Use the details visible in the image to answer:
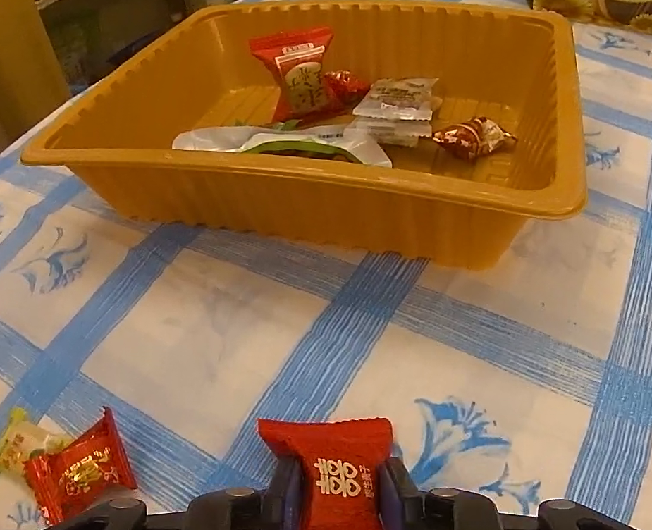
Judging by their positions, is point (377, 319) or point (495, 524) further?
point (377, 319)

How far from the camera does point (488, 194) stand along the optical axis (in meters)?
0.176

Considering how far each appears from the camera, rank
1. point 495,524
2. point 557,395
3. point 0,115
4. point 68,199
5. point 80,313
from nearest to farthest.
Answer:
1. point 495,524
2. point 557,395
3. point 80,313
4. point 68,199
5. point 0,115

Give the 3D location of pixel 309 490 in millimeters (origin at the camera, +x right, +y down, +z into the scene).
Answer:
(-4, 56, 124)

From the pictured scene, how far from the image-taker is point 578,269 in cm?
23.2

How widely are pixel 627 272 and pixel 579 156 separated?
0.253ft

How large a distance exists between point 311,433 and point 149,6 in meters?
1.485

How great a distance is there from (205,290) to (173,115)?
0.162 meters

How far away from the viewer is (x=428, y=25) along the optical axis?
327 millimetres

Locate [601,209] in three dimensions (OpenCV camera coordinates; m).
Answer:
(0.149, -0.034, 0.259)

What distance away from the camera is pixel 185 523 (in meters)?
0.077

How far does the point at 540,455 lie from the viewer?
0.565 feet

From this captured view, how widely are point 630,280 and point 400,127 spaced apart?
14.6cm

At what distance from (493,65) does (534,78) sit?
0.034 m

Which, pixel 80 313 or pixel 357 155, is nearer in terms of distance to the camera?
pixel 80 313

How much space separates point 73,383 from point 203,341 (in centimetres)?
6.7

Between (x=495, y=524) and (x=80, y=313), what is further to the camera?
(x=80, y=313)

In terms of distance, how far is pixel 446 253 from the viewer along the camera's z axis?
0.233 meters

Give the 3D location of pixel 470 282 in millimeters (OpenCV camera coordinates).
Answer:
(65, 7, 233)

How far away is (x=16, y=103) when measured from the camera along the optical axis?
0.957 metres

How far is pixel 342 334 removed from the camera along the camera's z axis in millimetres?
221

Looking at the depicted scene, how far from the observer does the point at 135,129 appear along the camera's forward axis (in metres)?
0.320

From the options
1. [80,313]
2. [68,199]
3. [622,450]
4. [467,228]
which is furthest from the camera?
[68,199]
